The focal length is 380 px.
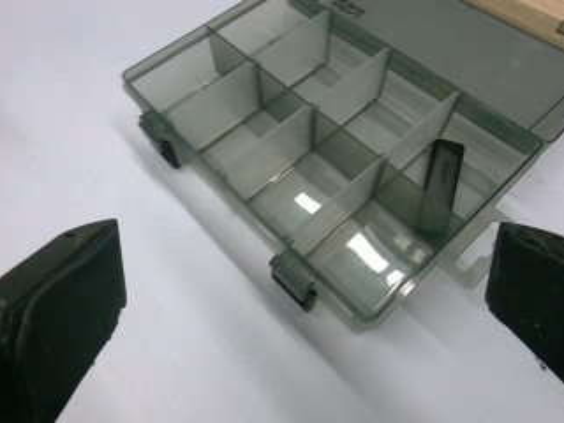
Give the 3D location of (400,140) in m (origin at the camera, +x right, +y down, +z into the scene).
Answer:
(0.059, -0.036, 0.193)

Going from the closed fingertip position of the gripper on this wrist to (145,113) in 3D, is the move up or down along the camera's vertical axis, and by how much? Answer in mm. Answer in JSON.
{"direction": "up", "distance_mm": 61}

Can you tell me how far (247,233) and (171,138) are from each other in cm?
6.7

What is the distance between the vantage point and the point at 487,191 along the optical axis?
222 mm

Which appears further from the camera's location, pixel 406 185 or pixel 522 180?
pixel 522 180

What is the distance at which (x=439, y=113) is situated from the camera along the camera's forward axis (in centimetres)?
20.8

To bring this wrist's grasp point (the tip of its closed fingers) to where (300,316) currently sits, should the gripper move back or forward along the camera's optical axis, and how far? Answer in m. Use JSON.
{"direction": "forward", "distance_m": 0.083}

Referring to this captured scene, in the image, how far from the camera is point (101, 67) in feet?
0.941

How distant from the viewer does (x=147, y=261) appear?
21.2 cm

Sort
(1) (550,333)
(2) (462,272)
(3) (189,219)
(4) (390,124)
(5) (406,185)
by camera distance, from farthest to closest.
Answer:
(4) (390,124), (3) (189,219), (5) (406,185), (2) (462,272), (1) (550,333)

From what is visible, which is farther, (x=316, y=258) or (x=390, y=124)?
(x=390, y=124)

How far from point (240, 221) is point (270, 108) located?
78 mm

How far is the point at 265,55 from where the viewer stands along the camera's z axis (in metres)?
0.231

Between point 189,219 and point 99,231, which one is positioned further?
point 189,219

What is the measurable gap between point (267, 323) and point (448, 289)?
9.5cm

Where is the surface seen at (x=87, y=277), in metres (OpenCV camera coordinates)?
(-0.037, 0.013, 0.072)

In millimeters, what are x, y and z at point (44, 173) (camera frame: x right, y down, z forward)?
(-153, -24, 242)

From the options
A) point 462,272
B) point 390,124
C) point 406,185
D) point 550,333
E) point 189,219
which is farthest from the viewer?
point 390,124

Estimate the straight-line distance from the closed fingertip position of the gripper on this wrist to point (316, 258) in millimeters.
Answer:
97

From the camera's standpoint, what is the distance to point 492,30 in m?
0.282

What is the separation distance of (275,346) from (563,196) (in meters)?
0.183

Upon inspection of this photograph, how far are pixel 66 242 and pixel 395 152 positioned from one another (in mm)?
164

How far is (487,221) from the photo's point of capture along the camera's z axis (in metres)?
0.177

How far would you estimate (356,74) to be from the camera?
0.219 metres

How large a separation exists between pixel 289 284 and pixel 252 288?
0.031 metres

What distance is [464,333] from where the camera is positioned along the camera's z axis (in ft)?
0.619

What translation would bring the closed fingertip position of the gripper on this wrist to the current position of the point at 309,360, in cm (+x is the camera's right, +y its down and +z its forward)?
(0.7, 6.6, 7.3)
